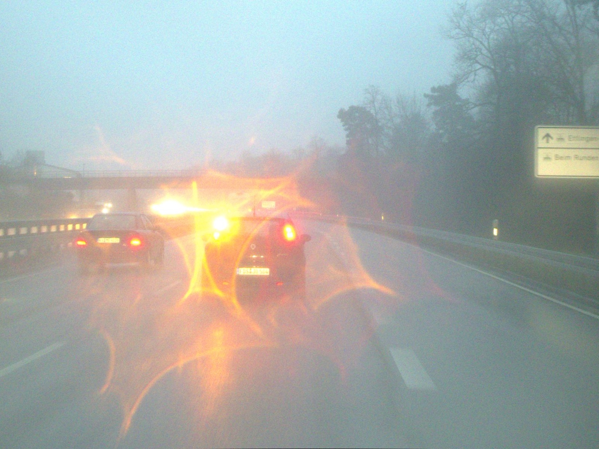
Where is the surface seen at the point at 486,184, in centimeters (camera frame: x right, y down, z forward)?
(631, -135, 4324)

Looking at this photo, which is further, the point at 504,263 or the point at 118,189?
the point at 504,263

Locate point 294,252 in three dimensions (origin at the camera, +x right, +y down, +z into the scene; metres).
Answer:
(-0.07, 0.41, 19.12)

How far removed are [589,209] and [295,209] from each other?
2574 centimetres

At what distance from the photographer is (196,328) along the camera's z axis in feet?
62.8

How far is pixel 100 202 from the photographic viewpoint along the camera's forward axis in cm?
2814

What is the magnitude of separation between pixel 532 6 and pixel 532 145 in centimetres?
459

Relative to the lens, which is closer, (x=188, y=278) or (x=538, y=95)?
(x=188, y=278)

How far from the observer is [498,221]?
4328 cm

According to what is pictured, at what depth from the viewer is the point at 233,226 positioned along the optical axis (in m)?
19.1

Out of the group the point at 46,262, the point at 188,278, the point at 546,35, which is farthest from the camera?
the point at 546,35

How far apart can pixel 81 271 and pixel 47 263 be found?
0.74 metres

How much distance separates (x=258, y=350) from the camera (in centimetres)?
1894

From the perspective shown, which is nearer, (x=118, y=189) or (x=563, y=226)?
(x=118, y=189)

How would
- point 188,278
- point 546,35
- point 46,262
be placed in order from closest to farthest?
point 188,278
point 46,262
point 546,35

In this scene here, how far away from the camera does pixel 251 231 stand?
19.2m

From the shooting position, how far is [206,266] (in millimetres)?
19105

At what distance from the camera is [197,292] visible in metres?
19.0

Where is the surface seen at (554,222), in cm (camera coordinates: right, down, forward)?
(857, -8, 4300)

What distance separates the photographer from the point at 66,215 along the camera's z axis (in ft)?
92.3

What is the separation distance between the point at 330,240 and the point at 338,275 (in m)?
0.53

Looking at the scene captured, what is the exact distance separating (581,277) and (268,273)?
2572cm

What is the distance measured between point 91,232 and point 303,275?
10110mm
